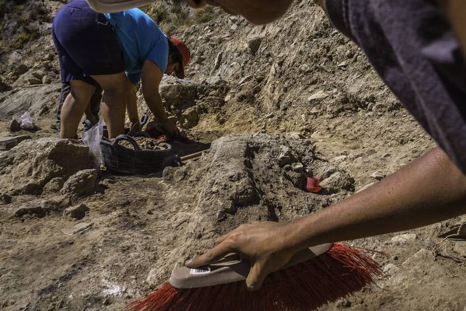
Which sits in front relative to the camera, the large rock near (38,164) or the person wearing red cap near (113,64)?
Answer: the large rock
The plastic bag near (94,141) is how far from the camera?
Answer: Roughly 8.2 ft from the viewpoint.
How far back from the lens is pixel (427,183)?
Answer: Approximately 3.2 ft.
How far into the scene is pixel (210,282), counting from the camera?
Answer: I'd say 4.0 ft.
Compute the depth of pixel (112,296) in camera coordinates.
Answer: That's 4.5 ft.
From where this photo was taken, how far away is pixel (100,308)?
Answer: It's about 4.3 ft away.
